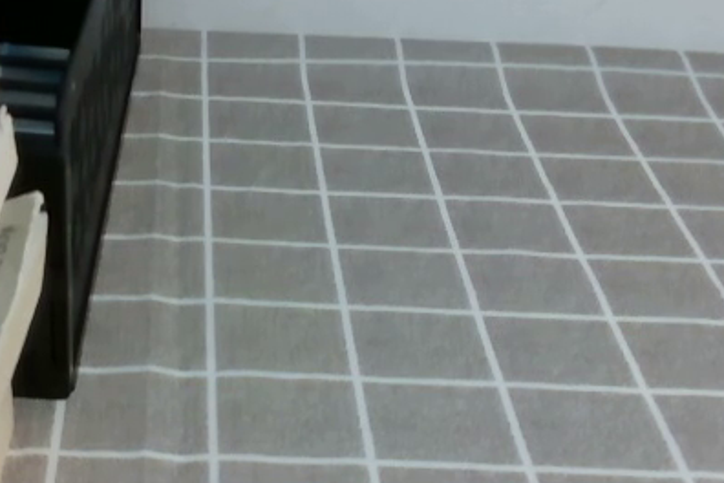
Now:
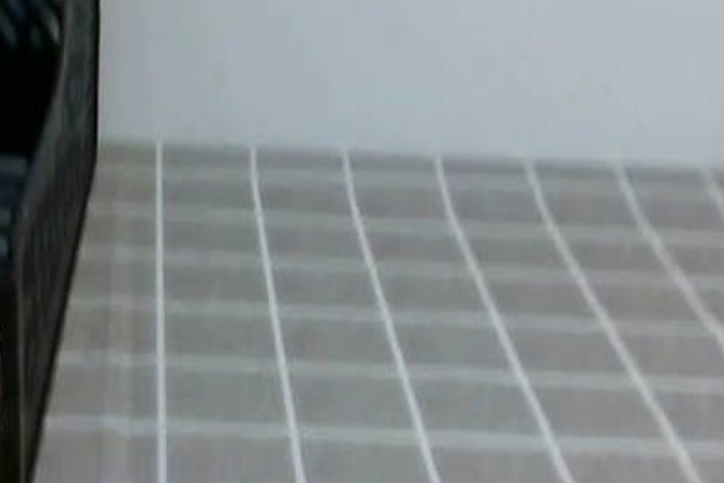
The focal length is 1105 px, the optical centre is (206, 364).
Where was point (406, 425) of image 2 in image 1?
[461, 301]
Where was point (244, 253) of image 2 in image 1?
[292, 136]
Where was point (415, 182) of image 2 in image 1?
[471, 66]
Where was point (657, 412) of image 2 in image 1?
[721, 290]
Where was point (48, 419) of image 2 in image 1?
[94, 294]
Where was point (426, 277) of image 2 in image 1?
[481, 156]
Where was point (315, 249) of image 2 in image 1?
[366, 131]
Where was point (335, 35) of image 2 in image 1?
out of view
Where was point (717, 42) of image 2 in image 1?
out of view
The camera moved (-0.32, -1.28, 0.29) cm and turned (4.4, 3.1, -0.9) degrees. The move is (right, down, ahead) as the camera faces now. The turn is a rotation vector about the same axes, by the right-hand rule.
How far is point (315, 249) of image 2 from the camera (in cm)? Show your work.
Match in image 1: (366, 131)
Lens distortion: small
Corrected for the turn = (366, 131) rotated by (-4.4, -3.1, 0.9) degrees = (307, 222)
Disparity in y = 222 - 249 = -27 px
Pixels from centre = 222 - 364 = -142 px
Depth = (focal length * move down - pixels from centre * move ahead) / disparity = (1105 * (-1.28) - (-142) * 0.29) / (-27) = (-1414.4 - (-41.18)) / (-27) = -1373.22 / (-27) = 50.9 cm
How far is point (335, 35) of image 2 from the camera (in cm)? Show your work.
Match in image 1: out of view, so can't triangulate
Estimated depth ≈ 55.8 cm
